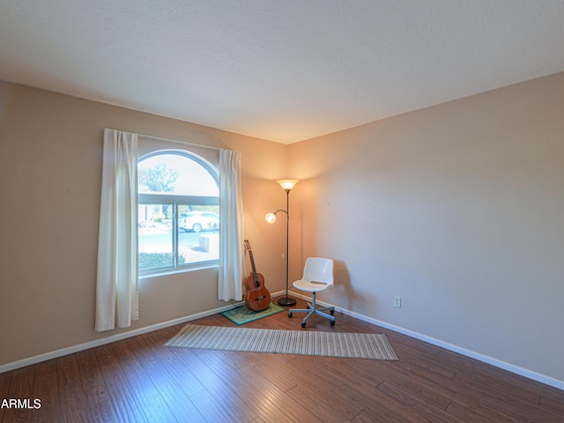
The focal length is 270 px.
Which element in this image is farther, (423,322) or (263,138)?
(263,138)

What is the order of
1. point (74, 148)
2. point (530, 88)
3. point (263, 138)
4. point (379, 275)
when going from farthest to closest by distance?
point (263, 138) > point (379, 275) > point (74, 148) > point (530, 88)

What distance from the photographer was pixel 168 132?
328 cm

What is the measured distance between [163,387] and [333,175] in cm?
307

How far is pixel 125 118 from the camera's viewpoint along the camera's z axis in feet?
9.82

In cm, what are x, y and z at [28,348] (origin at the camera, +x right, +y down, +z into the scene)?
(-230, 124, 248)

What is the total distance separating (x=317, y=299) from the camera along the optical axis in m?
4.03

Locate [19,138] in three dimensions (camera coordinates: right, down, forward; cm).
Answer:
(-234, -65, 243)

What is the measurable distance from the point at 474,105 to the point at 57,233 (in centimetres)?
423

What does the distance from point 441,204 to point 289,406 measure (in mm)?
2381

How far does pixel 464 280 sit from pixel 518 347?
2.15 feet

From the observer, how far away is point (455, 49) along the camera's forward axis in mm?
1856

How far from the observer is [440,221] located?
2.79 m

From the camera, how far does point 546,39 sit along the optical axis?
1.73m

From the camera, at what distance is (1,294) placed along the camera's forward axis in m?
2.36

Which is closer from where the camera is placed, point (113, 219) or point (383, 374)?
point (383, 374)

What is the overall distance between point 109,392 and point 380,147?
3.60 m

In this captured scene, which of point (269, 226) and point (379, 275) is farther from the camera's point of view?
point (269, 226)

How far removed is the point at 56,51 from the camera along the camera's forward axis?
1.95 m

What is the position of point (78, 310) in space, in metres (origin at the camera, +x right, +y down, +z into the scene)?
(-2.03, 0.99, 2.72)

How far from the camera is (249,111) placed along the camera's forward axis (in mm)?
3072

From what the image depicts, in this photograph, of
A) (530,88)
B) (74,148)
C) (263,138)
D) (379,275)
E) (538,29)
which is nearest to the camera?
(538,29)

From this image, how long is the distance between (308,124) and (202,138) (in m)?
1.42
